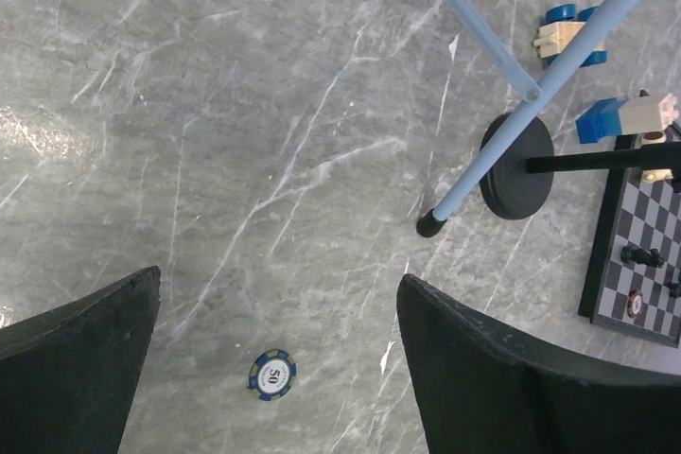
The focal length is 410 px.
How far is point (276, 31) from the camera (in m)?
0.295
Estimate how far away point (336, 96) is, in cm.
32.5
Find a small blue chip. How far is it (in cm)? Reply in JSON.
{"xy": [272, 375], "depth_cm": 31.4}
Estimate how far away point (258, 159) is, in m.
0.296
